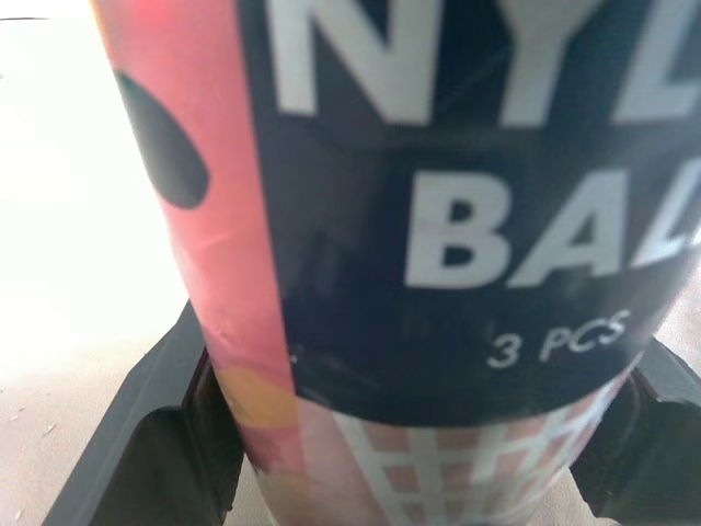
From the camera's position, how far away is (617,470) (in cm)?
6.3

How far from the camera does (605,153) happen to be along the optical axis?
0.138 ft

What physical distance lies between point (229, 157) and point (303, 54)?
0.014 metres

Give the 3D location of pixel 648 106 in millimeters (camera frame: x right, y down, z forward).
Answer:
(29, -15, 41)

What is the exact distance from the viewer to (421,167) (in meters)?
0.042

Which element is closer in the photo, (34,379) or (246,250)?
(246,250)

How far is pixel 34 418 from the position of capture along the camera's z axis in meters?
0.096

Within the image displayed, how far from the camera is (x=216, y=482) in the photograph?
0.065m

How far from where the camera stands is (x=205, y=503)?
2.53 inches

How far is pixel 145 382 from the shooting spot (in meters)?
0.060

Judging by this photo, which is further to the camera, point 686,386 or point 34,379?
point 34,379

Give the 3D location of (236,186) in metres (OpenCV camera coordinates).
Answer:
(-0.013, -0.009, 0.048)

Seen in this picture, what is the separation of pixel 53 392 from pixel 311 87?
0.102 m

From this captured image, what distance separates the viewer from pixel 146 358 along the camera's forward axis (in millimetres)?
63

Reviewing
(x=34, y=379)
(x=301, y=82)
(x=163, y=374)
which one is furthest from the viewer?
(x=34, y=379)

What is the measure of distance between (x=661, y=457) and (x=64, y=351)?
0.417 feet

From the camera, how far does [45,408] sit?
9.8 cm

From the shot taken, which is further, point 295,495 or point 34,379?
point 34,379

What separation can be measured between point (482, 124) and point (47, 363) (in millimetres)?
117

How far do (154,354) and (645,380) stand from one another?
70 mm

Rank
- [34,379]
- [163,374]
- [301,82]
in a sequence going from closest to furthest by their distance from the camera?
1. [301,82]
2. [163,374]
3. [34,379]

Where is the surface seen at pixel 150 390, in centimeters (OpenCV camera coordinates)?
(-2.8, 1.8, 5.9)
